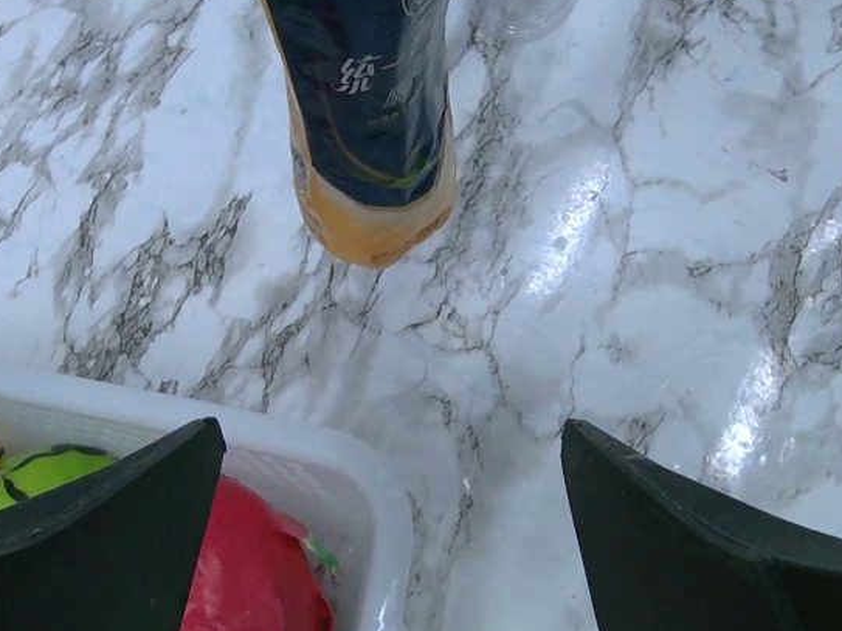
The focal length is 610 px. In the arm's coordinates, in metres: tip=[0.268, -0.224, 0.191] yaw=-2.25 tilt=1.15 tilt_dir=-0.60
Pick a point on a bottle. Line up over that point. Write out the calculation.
Bottle: at (360, 41)
Spot straight below the gripper: (462, 483)
Error right in the image ~ -0.002 m
Error up in the image ~ 0.091 m
Image right, in the arm's axes = (cos(yaw), sin(yaw)) = (cos(-2.25), sin(-2.25)) = (-0.628, -0.778)
Image up, in the arm's axes = (-sin(yaw), cos(yaw)) = (0.778, -0.628)
Move = error right * image right + error up * image up = -0.002 * (-0.628, -0.778) + 0.091 * (0.778, -0.628) = (0.072, -0.056) m
Target = tip + move = (0.268, -0.224) + (0.072, -0.056) = (0.340, -0.280) m
Distance to move = sqrt(0.072**2 + (-0.056)**2) = 0.091 m
Lined up before moving (within 0.02 m)? 0.091 >= 0.02, so no
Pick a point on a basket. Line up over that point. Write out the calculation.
Basket: at (320, 475)
Spot straight below the gripper: (462, 483)
Error right in the image ~ -0.044 m
Error up in the image ~ -0.003 m
Image right, in the arm's axes = (cos(yaw), sin(yaw)) = (cos(-2.25), sin(-2.25)) = (-0.628, -0.778)
Image up, in the arm's axes = (-sin(yaw), cos(yaw)) = (0.778, -0.628)
Move = error right * image right + error up * image up = -0.044 * (-0.628, -0.778) + (-0.003) * (0.778, -0.628) = (0.025, 0.036) m
Target = tip + move = (0.268, -0.224) + (0.025, 0.036) = (0.293, -0.188) m
Distance to move = sqrt(0.025**2 + 0.036**2) = 0.044 m
Lined up before moving (within 0.02 m)? 0.044 >= 0.02, so no
